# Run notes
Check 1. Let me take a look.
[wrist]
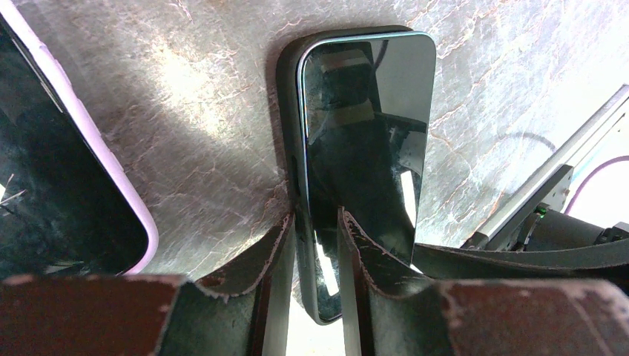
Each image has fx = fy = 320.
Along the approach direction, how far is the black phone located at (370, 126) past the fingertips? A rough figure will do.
3 cm
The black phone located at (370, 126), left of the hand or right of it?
right
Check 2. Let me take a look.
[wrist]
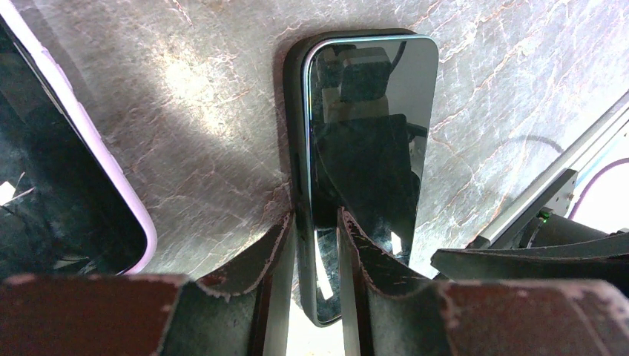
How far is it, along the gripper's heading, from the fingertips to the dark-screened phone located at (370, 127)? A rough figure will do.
3 cm
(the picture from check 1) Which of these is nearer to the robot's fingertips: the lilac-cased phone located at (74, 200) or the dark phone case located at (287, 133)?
the dark phone case
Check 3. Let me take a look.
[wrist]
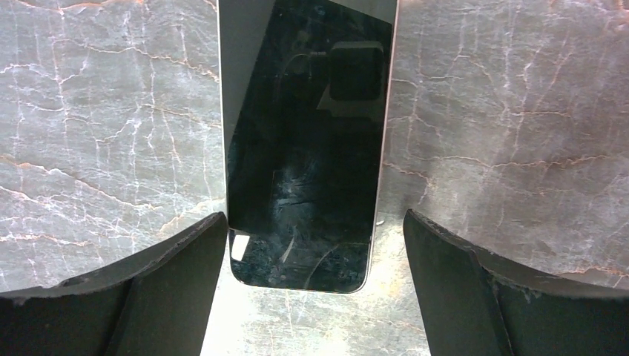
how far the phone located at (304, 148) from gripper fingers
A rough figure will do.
3 cm
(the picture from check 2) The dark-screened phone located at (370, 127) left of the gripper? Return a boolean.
false
